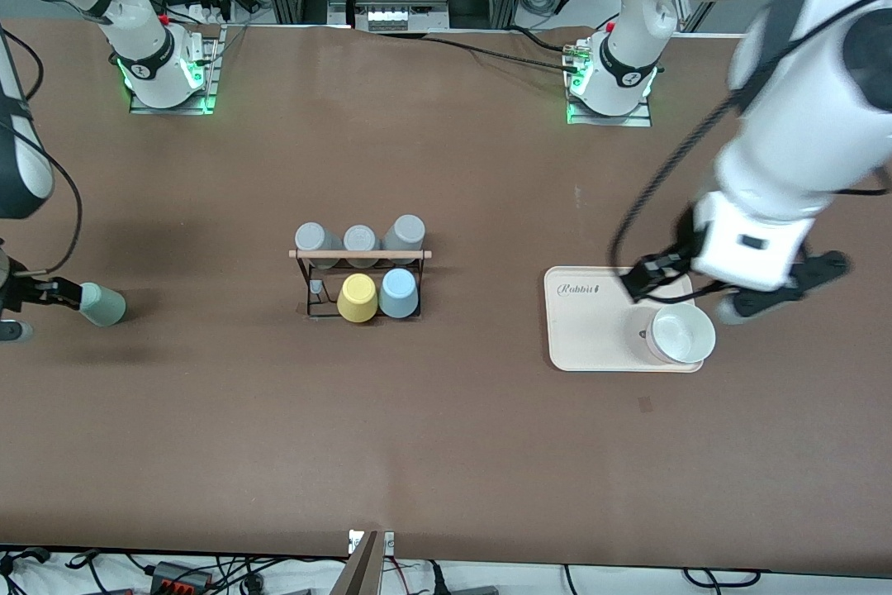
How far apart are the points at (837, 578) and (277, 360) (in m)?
1.085
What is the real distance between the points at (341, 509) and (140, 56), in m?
1.001
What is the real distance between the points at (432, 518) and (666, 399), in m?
0.511
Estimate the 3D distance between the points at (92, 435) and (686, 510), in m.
1.120
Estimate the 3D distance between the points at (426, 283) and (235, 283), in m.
0.401
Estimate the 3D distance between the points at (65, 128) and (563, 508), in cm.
135.0
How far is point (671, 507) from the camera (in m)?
0.987
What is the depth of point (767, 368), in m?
1.073
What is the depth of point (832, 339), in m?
1.088
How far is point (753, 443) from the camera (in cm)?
102.4
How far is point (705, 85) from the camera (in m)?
1.292
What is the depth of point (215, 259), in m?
1.146
